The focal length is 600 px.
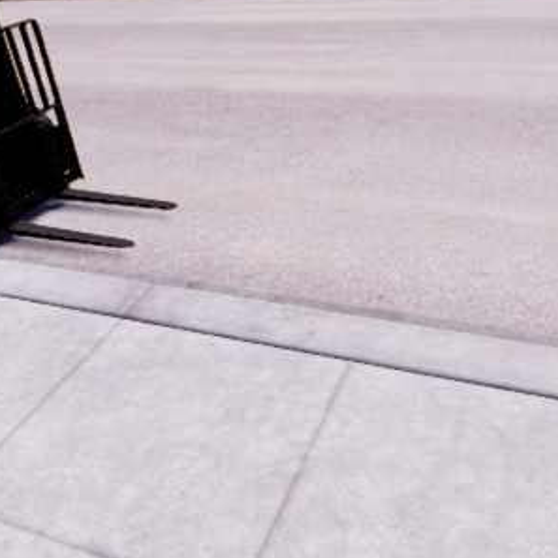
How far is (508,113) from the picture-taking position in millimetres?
6141

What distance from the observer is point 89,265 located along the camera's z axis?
411 cm

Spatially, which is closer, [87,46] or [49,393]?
[49,393]

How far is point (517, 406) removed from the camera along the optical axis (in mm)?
2415

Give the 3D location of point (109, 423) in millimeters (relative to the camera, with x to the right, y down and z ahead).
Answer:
(-729, 634, 2512)

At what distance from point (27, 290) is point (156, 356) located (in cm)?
108

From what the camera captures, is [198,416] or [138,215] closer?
[198,416]

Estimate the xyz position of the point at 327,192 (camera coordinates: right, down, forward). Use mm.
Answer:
(384, -646, 4955)

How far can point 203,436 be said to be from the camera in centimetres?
241

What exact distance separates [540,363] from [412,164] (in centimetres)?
300

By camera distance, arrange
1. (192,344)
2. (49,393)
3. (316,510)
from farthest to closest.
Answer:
(192,344), (49,393), (316,510)

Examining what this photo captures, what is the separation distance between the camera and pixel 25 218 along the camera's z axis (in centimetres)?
500

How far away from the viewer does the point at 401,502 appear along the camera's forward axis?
2.06m

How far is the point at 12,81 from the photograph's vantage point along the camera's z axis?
453cm

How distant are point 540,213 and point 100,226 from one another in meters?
3.26

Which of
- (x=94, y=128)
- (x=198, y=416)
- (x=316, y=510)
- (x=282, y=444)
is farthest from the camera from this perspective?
(x=94, y=128)

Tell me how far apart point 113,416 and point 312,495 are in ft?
3.19

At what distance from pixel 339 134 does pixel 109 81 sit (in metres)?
3.92

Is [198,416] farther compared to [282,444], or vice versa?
[198,416]

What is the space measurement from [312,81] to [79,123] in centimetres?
278

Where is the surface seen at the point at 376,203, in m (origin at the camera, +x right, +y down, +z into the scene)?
(0.74, -0.53, 4.71)

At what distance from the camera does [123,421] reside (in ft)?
8.25

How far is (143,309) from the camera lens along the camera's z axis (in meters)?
3.21
